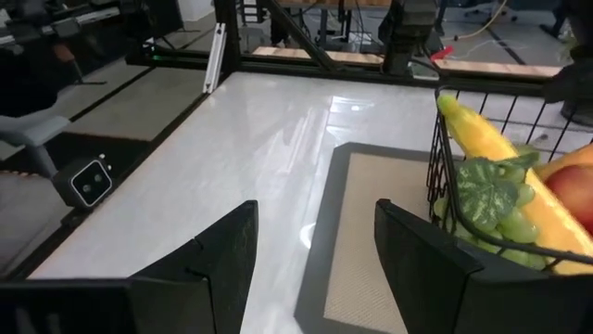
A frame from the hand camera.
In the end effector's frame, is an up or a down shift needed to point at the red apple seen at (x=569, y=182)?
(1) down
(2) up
1

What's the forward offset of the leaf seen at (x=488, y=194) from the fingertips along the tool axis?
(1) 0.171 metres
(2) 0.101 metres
2

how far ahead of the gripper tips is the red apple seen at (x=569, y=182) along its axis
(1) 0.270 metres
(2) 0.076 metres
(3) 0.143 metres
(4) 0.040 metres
3

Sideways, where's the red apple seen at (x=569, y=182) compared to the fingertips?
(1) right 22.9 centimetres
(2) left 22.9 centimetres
1

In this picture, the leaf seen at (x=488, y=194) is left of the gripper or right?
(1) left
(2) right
2

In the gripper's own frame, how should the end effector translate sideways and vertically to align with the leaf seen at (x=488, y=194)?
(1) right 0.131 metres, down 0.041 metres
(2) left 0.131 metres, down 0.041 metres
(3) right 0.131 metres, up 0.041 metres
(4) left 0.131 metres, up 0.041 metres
1

